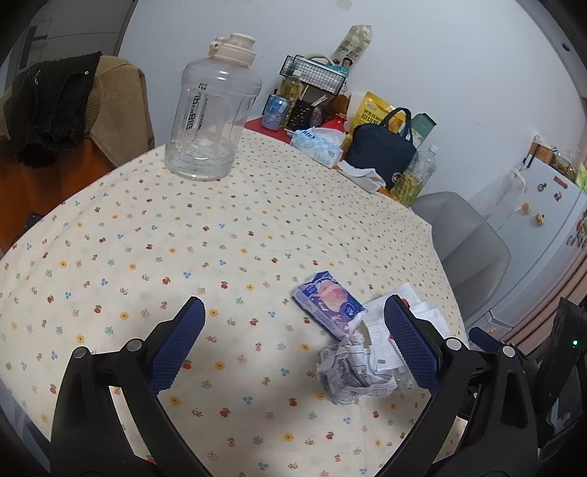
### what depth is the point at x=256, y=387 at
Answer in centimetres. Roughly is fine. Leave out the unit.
15

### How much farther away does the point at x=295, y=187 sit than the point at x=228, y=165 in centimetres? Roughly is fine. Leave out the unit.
8

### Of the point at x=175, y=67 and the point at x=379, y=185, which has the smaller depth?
point at x=379, y=185

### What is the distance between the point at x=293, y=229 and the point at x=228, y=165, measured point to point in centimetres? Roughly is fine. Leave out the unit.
15

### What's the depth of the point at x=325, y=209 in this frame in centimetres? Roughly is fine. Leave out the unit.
41

